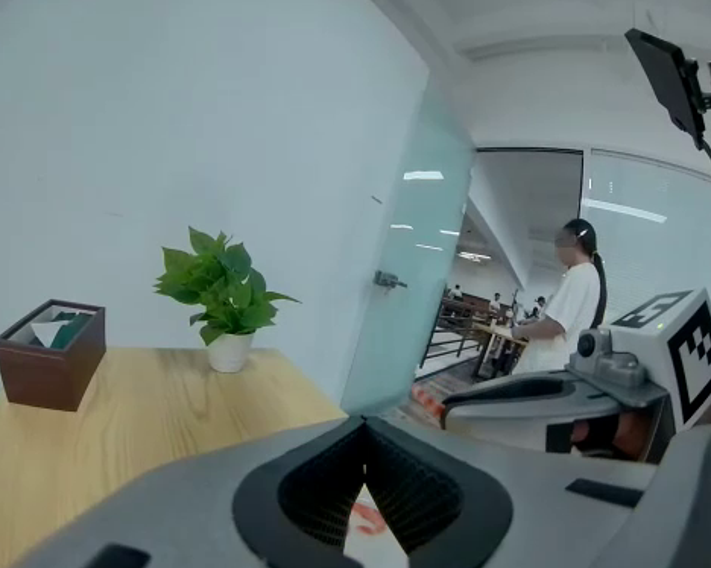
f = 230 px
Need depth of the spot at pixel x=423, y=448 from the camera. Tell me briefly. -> Seen from the camera, the spot at pixel x=423, y=448 lies at a depth of 68 mm.
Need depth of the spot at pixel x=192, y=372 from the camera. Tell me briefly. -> Seen from the camera, the spot at pixel x=192, y=372 lies at a depth of 396 mm.
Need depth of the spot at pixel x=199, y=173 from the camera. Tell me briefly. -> Seen from the camera, the spot at pixel x=199, y=173 lies at a depth of 636 mm.
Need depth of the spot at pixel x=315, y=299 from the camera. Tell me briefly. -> Seen from the camera, the spot at pixel x=315, y=299 lies at a depth of 1032 mm.
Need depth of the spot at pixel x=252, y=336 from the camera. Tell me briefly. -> Seen from the camera, the spot at pixel x=252, y=336 lies at a depth of 470 mm.
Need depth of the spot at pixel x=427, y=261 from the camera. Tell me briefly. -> Seen from the camera, the spot at pixel x=427, y=261 lies at a depth of 1588 mm.
